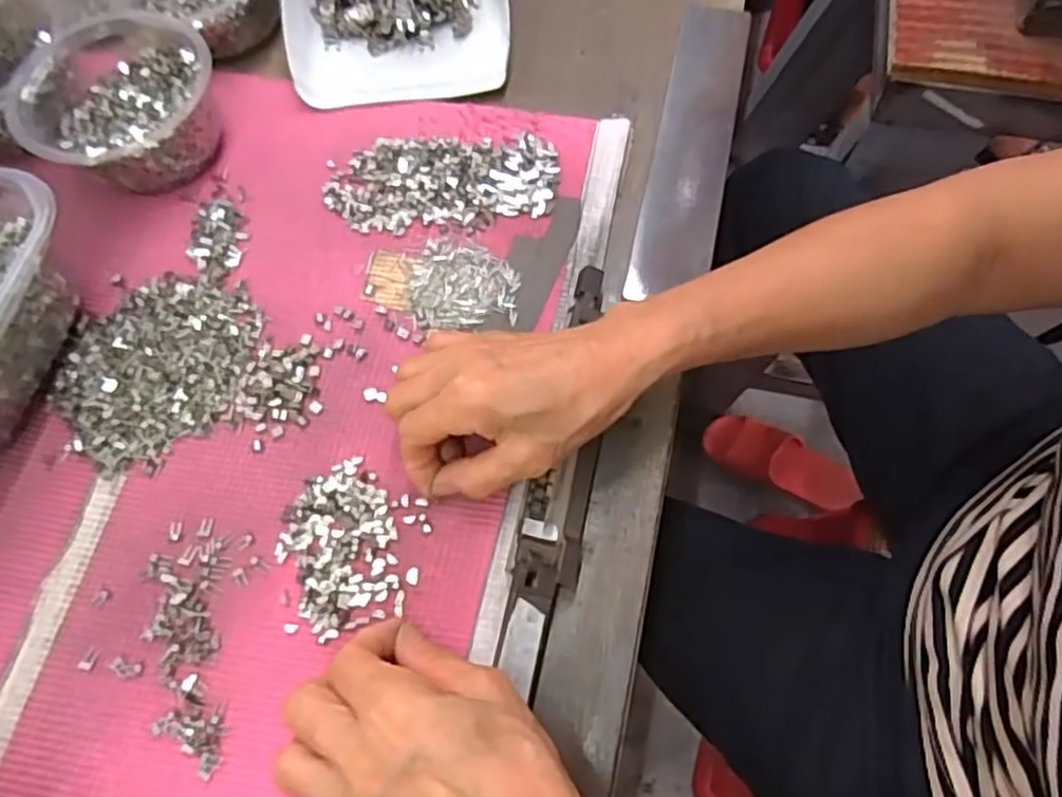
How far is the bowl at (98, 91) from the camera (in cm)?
46.3
